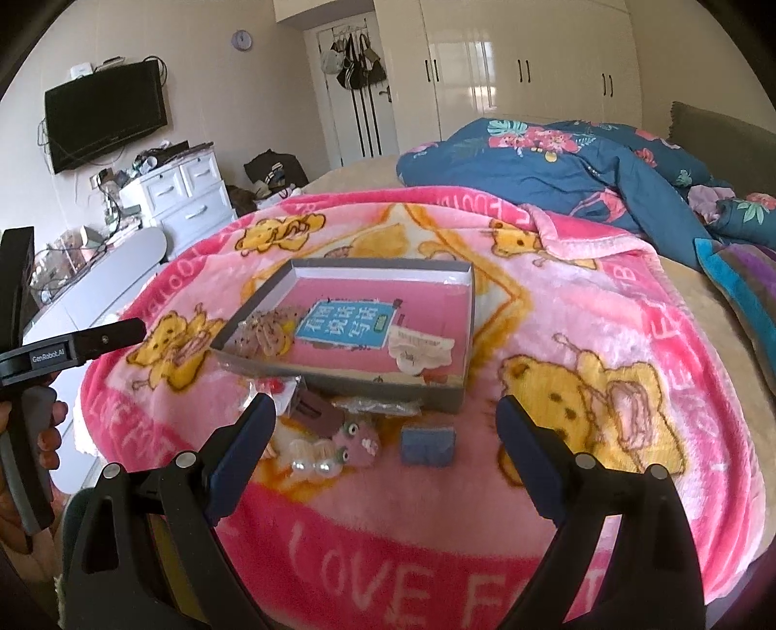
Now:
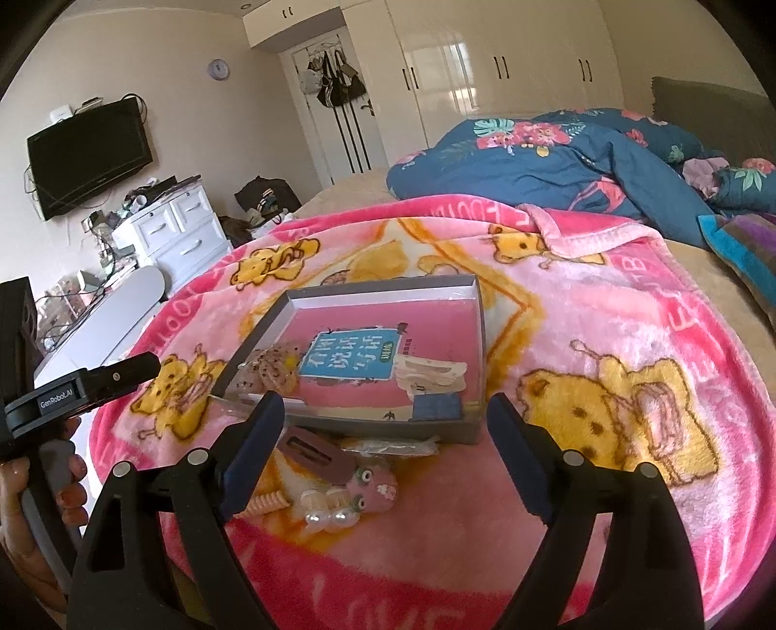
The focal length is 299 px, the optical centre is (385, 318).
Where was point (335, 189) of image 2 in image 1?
[344, 170]
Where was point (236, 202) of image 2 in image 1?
[245, 173]
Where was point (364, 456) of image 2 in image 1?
[352, 412]
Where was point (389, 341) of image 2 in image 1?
[384, 314]
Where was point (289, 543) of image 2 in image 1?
[272, 491]
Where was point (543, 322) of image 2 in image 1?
[530, 314]
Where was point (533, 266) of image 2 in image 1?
[527, 263]
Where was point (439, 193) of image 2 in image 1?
[445, 184]
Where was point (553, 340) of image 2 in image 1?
[538, 331]
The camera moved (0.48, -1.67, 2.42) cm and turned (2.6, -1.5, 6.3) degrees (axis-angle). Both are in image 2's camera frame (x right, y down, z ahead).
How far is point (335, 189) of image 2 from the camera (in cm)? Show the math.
Match in image 1: (344, 170)
Lens distortion: too large to triangulate
Estimated depth: about 137.8 cm
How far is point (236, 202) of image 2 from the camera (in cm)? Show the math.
Match in image 1: (245, 173)
Lens distortion: too large to triangulate
Estimated depth: about 205.2 cm
